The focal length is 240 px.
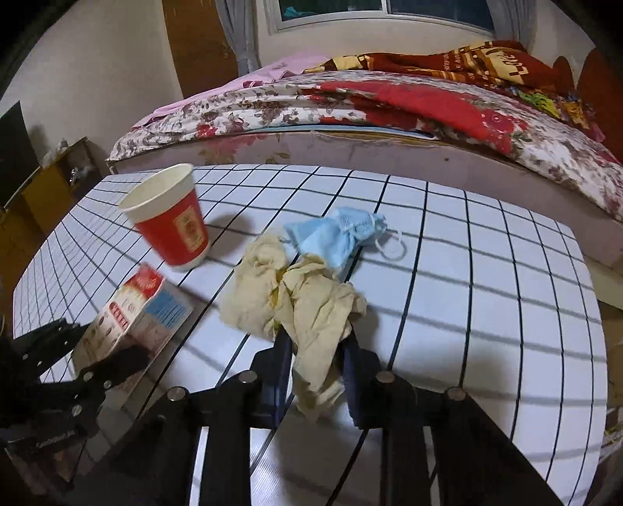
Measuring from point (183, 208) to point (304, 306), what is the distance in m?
0.131

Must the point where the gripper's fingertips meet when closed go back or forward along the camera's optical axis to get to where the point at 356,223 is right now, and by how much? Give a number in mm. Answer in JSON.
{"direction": "forward", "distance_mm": 36}

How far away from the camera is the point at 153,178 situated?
17.8 cm

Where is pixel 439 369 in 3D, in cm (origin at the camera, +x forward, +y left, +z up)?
(11.7, -7.3, -5.9)

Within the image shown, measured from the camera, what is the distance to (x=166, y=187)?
185mm

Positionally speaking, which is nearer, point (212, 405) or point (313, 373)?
point (212, 405)

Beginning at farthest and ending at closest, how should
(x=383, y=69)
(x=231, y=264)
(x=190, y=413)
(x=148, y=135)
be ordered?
(x=383, y=69) > (x=148, y=135) > (x=231, y=264) > (x=190, y=413)

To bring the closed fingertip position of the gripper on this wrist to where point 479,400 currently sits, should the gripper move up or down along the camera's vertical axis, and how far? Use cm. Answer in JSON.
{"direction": "down", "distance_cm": 4.0}

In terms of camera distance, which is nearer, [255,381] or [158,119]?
[255,381]

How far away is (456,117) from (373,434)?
34.7 centimetres

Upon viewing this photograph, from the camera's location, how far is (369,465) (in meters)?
0.089

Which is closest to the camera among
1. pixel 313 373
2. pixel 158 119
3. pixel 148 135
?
pixel 313 373

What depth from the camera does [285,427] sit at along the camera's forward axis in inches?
4.32

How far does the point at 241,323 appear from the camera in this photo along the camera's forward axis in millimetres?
133

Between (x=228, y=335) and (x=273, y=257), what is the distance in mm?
64

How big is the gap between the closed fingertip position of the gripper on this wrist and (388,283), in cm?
6.6

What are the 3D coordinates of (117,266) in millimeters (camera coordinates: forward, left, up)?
(225, 245, 1)

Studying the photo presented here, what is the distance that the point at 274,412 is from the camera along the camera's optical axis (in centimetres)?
6.6

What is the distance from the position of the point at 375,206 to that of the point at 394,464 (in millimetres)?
213

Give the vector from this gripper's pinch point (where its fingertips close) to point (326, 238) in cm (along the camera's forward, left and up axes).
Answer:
(3.3, -0.7, 5.7)

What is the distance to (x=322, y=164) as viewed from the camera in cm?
33.8

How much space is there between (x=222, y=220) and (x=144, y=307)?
140 millimetres

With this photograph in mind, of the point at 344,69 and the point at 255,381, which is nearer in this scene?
the point at 255,381

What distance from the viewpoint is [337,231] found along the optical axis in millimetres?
165

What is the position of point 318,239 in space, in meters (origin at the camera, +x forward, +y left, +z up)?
(0.161, -0.003, 0.019)

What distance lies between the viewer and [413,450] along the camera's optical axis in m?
0.044

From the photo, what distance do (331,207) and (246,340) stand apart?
0.147 m
